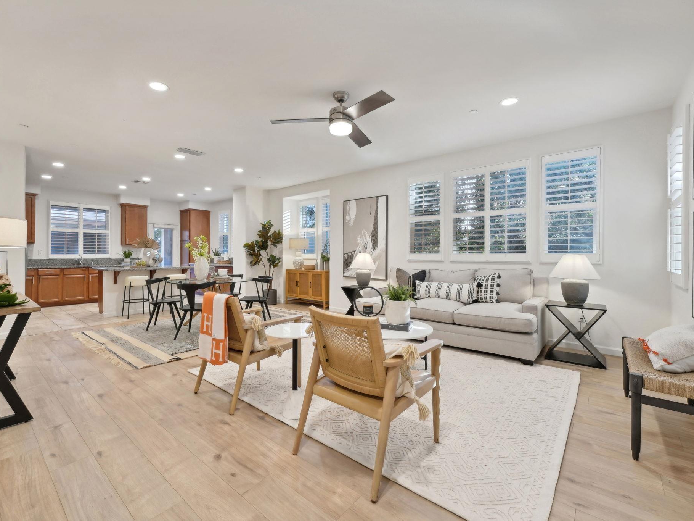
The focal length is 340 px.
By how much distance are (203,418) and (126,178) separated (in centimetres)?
626

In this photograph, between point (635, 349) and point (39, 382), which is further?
point (39, 382)

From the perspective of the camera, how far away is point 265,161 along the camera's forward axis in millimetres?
5512

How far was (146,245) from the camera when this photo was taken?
695 cm

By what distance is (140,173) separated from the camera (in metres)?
6.30

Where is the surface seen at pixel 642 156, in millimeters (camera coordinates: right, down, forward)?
(3240, -1139, 3727)

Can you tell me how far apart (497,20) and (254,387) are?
330cm

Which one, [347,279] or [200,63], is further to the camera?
[347,279]

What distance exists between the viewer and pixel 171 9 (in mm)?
2095

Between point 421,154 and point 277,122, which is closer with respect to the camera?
point 277,122

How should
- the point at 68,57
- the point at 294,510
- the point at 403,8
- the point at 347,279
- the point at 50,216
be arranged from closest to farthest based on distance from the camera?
1. the point at 294,510
2. the point at 403,8
3. the point at 68,57
4. the point at 347,279
5. the point at 50,216

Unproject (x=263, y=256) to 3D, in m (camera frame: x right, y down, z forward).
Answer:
(-1.96, -0.09, 7.83)

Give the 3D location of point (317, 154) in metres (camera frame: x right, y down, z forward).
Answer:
(-0.45, -1.62, 5.12)

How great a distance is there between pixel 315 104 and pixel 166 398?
3.02 meters

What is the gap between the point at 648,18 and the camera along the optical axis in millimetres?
2252

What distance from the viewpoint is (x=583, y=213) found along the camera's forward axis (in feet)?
13.3

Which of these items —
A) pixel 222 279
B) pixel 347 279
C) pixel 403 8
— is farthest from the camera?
pixel 347 279

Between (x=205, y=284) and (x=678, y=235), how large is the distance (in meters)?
5.13

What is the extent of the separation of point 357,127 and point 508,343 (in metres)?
2.74

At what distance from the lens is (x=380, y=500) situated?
1595 millimetres

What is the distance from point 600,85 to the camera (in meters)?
3.09

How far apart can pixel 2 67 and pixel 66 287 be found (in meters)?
6.17

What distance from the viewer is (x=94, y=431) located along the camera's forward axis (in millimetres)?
2170
